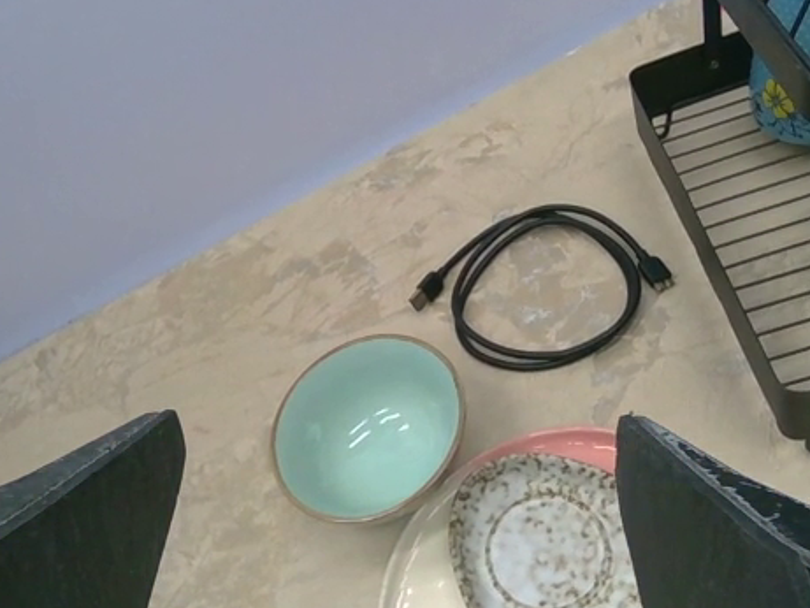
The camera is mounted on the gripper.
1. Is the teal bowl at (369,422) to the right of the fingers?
No.
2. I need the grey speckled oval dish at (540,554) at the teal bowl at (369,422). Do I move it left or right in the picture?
left
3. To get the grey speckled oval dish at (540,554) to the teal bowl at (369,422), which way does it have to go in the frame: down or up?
up
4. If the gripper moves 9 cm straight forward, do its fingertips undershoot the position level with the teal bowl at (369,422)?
Yes.
